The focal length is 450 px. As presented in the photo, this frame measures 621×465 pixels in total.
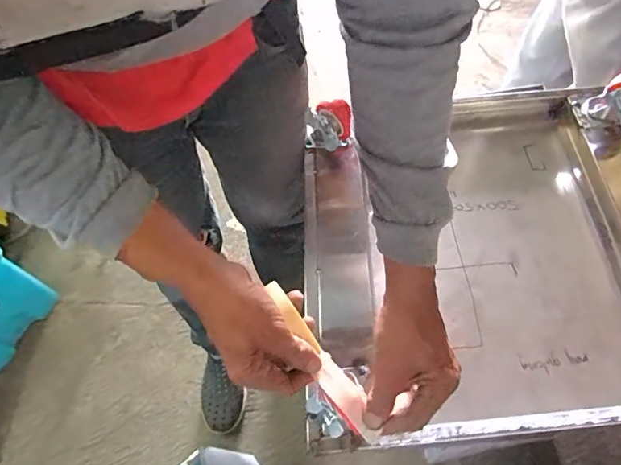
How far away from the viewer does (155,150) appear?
2.133ft

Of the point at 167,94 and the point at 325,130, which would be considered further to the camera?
the point at 325,130

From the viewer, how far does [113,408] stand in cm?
118.4

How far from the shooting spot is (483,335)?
54.2 centimetres

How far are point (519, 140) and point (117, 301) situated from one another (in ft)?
3.507

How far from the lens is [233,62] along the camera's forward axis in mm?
506

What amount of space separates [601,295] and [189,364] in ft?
3.280

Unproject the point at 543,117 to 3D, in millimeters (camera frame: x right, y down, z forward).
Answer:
(377, -188, 686)

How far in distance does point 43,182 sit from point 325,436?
0.349 meters

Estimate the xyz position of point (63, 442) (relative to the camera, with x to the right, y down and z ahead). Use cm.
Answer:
(-56.5, 48.8, 113.9)

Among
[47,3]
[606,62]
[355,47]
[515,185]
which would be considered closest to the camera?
[47,3]

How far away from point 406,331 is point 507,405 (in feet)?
0.689

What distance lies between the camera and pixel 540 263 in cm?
57.0

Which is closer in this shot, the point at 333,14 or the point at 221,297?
the point at 221,297

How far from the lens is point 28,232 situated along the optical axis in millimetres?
1385

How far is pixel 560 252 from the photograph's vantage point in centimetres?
57.3

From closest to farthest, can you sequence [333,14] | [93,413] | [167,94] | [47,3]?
[47,3], [167,94], [333,14], [93,413]

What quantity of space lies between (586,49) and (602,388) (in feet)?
2.005

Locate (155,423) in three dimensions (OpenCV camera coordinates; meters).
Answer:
(-0.372, 0.469, 1.168)

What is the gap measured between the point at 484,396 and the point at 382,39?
40.6cm

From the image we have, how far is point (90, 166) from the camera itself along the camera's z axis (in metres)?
0.375

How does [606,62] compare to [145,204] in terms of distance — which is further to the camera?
[606,62]

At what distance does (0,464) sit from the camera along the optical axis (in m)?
1.084
